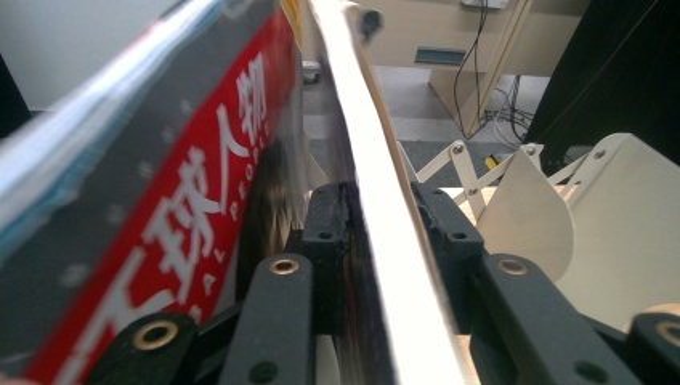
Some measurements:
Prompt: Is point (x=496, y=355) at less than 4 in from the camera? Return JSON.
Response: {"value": true}

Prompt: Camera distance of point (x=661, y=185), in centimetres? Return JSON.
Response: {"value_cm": 28}

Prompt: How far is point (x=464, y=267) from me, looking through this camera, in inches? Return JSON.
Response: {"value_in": 3}

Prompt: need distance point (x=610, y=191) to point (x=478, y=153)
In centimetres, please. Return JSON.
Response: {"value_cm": 147}

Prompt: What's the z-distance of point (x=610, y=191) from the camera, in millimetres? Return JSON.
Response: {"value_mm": 317}

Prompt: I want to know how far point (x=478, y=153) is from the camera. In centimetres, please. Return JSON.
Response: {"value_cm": 171}

